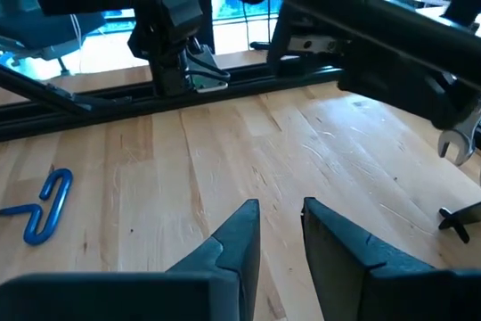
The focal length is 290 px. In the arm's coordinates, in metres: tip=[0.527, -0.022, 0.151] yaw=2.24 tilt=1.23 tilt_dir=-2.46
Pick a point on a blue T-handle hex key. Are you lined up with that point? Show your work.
Blue T-handle hex key: pixel (33, 237)
Going straight down, the gripper lands: below the image
Gap right in the image: about -0.236 m
Gap up in the image: about 0.095 m
Image right, in the arm's axes = (cos(yaw), sin(yaw)) = (cos(2.24), sin(2.24)) = (-0.620, 0.784)
Image up, in the arm's axes = (-sin(yaw), cos(yaw)) = (-0.784, -0.620)
Move = gap right * image right + gap up * image up = -0.236 * (-0.620, 0.784) + 0.095 * (-0.784, -0.620) = (0.072, -0.244) m
Target = tip + move = (0.527, -0.022) + (0.072, -0.244) = (0.599, -0.266) m
Distance to move = sqrt(0.072^2 + (-0.244)^2) = 0.254 m
Lined up (within 0.02 m)? 0.254 >= 0.02, so no
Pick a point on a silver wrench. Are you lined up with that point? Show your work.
Silver wrench: pixel (459, 136)
Going straight down, the gripper lands: below the image
Gap right in the image: about 0.144 m
Gap up in the image: about 0.109 m
Image right, in the arm's axes = (cos(yaw), sin(yaw)) = (cos(2.24), sin(2.24)) = (-0.620, 0.784)
Image up, in the arm's axes = (-sin(yaw), cos(yaw)) = (-0.784, -0.620)
Move = gap right * image right + gap up * image up = 0.144 * (-0.620, 0.784) + 0.109 * (-0.784, -0.620) = (-0.175, 0.045) m
Target = tip + move = (0.527, -0.022) + (-0.175, 0.045) = (0.352, 0.023) m
Distance to move = sqrt((-0.175)^2 + 0.045^2) = 0.181 m
Lined up (within 0.02 m)? 0.181 >= 0.02, so no
